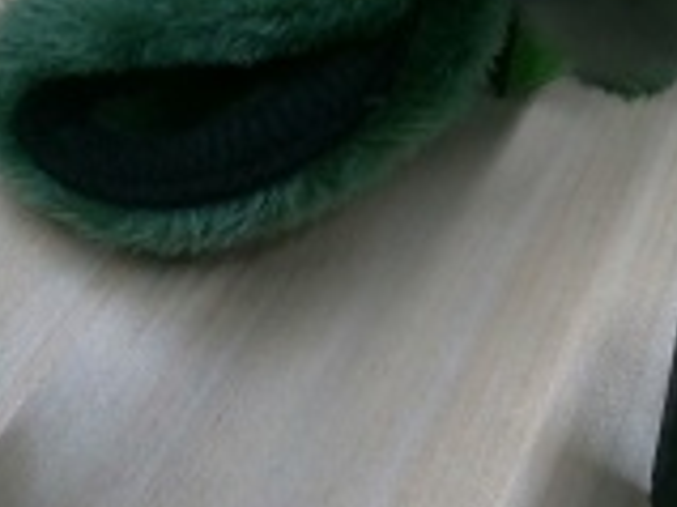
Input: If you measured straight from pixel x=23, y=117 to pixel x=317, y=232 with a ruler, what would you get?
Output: Roughly 4.0 centimeters in a straight line.
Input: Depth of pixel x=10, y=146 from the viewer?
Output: Roughly 11.2 centimeters.
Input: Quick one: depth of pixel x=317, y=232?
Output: About 12.3 centimeters.
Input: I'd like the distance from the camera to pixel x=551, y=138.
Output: 13.4 centimeters from the camera.
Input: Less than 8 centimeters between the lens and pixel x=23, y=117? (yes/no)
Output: No
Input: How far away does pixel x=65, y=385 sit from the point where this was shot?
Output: Estimated at 10.7 centimeters.
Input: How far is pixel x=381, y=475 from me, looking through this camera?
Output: Somewhere near 10.6 centimeters.
